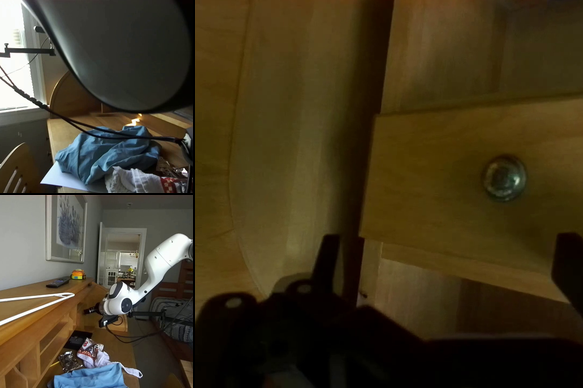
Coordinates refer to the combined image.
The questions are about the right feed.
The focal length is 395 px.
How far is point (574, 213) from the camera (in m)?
0.17
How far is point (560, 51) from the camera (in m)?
0.33
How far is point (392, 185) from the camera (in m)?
0.24
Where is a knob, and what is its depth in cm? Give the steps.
Pixel: (504, 178)
Edges: (505, 154), (505, 202)
Span in pixels = 202 - 154 = 48 px
Physical span ≈ 2.1 cm
Depth = focal length * physical span / span in pixels = 395 * 2.1 / 48 = 17.3 cm
